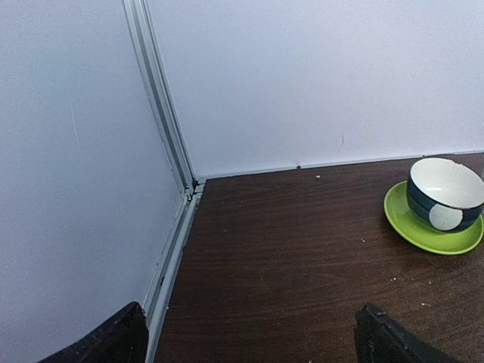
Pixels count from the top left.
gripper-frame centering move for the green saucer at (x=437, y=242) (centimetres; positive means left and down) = [-23, 7]
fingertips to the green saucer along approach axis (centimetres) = 14
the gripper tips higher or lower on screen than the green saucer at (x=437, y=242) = lower
